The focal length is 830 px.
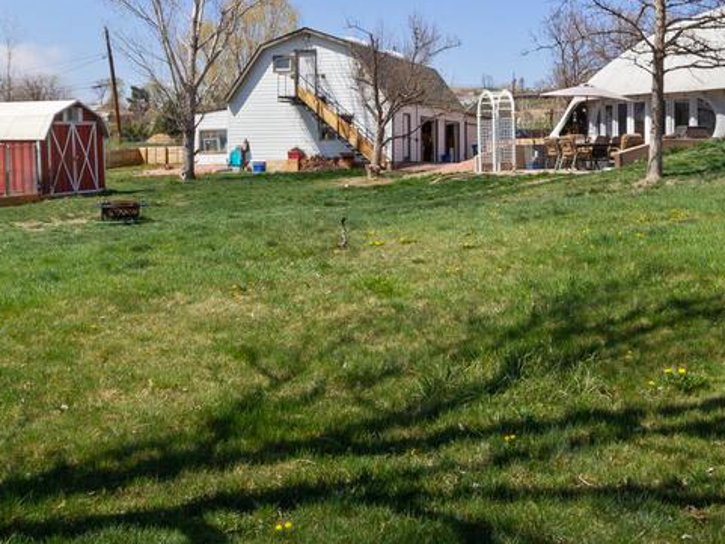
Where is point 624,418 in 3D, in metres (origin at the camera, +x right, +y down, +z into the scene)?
(1.91, 1.02, 5.98)

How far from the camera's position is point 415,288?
9142 millimetres

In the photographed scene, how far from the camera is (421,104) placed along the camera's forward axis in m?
39.3

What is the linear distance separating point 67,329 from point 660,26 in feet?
48.9

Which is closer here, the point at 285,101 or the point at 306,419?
the point at 306,419

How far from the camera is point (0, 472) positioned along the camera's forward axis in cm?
556

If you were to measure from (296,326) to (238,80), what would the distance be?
32.6 m

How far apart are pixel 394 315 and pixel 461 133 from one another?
38059 mm

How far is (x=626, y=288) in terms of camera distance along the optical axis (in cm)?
838

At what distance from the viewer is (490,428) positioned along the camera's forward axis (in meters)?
5.95

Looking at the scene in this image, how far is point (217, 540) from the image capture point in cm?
468

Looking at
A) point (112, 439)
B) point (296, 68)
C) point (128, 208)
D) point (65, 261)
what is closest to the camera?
point (112, 439)

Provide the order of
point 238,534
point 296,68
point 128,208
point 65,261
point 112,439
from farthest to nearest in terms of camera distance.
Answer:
1. point 296,68
2. point 128,208
3. point 65,261
4. point 112,439
5. point 238,534

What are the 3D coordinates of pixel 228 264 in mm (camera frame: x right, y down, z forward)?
(-1605, -167, 10851)

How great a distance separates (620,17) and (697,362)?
12.9m

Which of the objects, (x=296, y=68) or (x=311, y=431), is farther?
(x=296, y=68)

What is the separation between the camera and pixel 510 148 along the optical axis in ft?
103

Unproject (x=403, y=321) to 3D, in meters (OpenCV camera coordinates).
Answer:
(0.44, 0.43, 8.08)

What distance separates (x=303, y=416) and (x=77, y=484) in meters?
1.53

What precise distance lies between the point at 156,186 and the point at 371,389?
27373mm

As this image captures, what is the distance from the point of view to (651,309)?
779 cm

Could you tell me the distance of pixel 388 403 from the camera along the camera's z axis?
645cm
